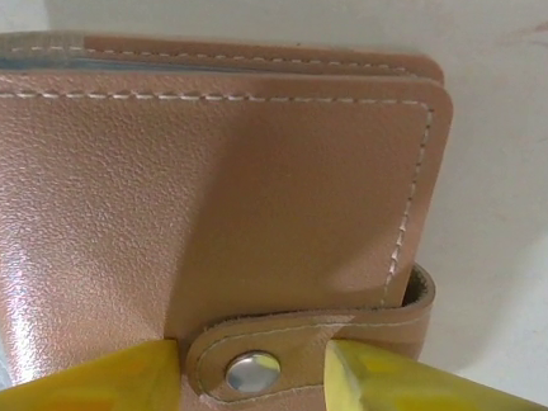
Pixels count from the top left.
| camera-to-spot at (85, 39) distance (inches) | 3 |
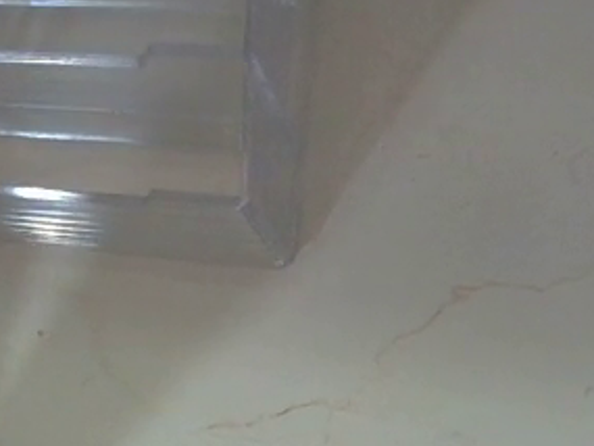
| camera-to-spot at (369, 269) distance (inches) | 9 |
